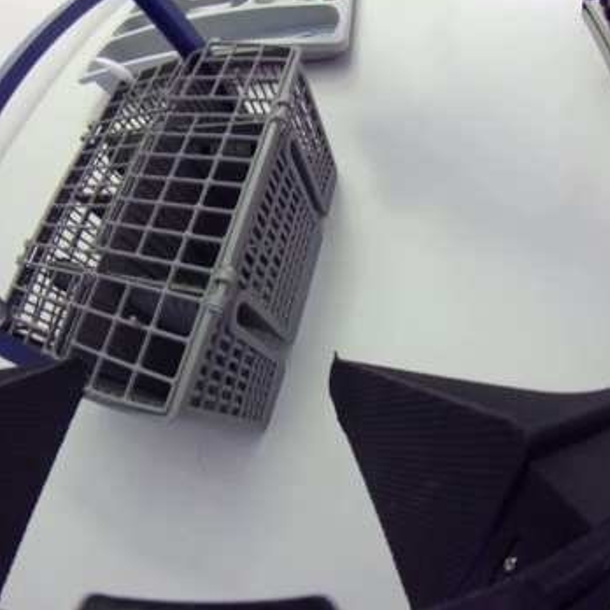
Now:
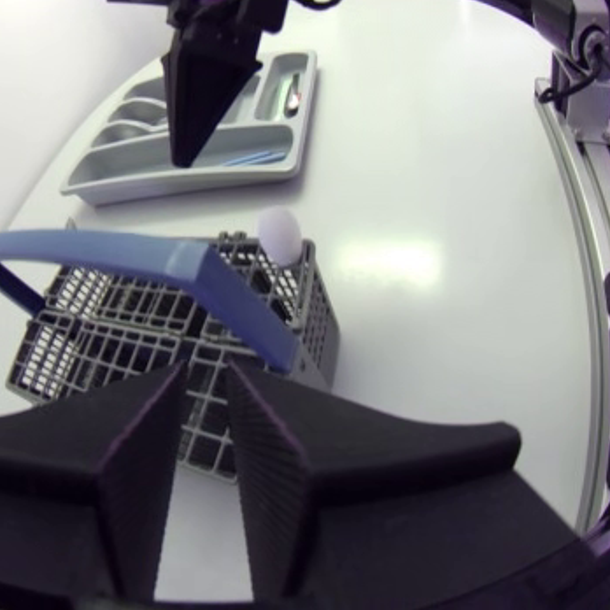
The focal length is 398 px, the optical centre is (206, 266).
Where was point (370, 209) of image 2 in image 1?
[426, 87]
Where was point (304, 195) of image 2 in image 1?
[352, 72]
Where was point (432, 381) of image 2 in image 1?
[510, 262]
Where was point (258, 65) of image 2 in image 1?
out of view
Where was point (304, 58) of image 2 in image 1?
out of view
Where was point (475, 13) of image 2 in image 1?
out of view
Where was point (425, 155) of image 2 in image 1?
[477, 45]
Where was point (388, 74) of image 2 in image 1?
out of view
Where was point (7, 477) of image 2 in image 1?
on the gripper
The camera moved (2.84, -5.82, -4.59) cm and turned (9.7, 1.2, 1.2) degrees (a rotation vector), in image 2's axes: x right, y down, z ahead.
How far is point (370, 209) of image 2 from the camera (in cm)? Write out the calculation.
Same point in image 1: (426, 87)
Lens distortion: too large to triangulate
Depth ≈ 37.0 cm
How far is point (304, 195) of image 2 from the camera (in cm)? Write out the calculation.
Same point in image 1: (352, 72)
Lens distortion: too large to triangulate
Depth ≈ 42.1 cm
